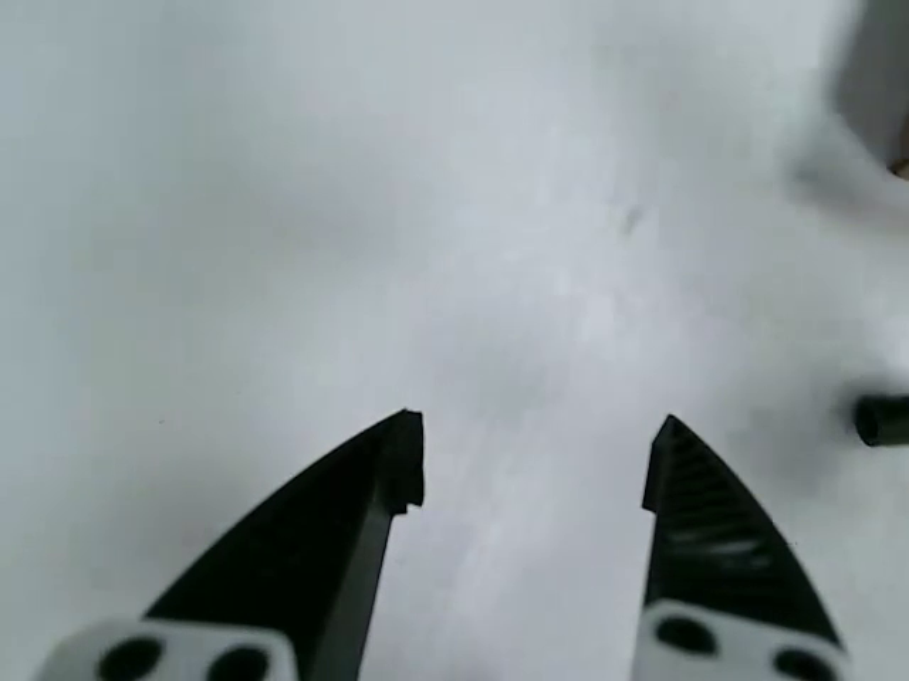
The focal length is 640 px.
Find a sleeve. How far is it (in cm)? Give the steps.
Position in the image: (881, 417)
Edges: (880, 395), (880, 446)
Size in pixels = 446 - 395 = 51 px
Actual size ≈ 1.9 cm
Distance = focal length × actual size / size in pixels = 640 × 1.9 / 51 = 23.8 cm
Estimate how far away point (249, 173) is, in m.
0.270
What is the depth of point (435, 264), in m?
0.259
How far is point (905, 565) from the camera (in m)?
0.233
